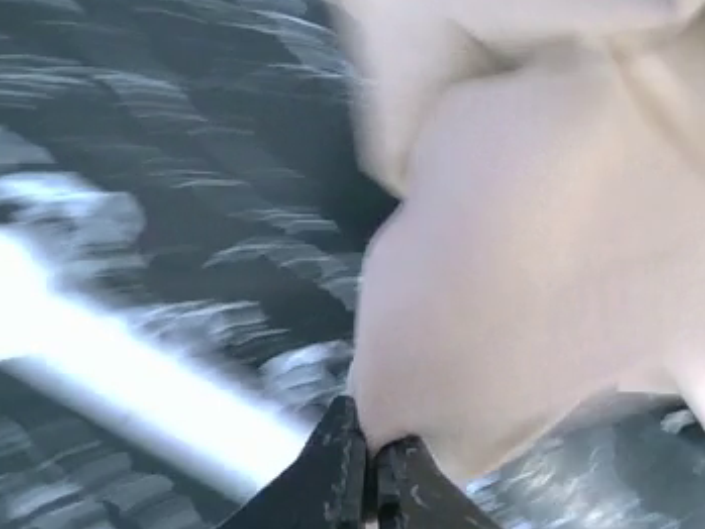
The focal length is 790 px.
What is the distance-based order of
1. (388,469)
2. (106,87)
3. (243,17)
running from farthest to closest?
(106,87), (243,17), (388,469)

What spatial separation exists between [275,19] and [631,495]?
21.9 cm

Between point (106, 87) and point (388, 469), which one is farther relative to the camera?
point (106, 87)

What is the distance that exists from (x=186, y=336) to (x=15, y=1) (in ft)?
0.508

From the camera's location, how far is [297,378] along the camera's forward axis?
1.022ft

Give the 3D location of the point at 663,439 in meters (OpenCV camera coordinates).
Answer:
(0.111, 0.062, 0.271)

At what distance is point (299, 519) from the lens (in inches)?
3.39

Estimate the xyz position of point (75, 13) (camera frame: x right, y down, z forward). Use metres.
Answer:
(-0.111, -0.101, 0.327)

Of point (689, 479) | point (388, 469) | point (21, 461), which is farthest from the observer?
point (21, 461)

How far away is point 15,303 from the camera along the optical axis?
12.59 inches

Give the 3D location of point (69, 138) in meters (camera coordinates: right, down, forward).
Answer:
(-0.116, -0.052, 0.333)

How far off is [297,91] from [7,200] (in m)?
0.140

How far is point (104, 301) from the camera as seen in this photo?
33.5 centimetres

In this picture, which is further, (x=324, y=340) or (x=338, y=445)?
(x=324, y=340)

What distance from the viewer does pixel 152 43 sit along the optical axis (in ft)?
1.043

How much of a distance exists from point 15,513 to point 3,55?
20.3cm

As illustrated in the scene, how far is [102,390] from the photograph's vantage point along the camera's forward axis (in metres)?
0.320

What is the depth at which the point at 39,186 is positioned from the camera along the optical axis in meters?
0.340

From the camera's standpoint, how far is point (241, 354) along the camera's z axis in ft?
1.043

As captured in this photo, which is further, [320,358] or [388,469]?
[320,358]

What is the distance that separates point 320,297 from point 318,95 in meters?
0.076

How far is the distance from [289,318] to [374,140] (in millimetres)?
76

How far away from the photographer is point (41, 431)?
1.154ft
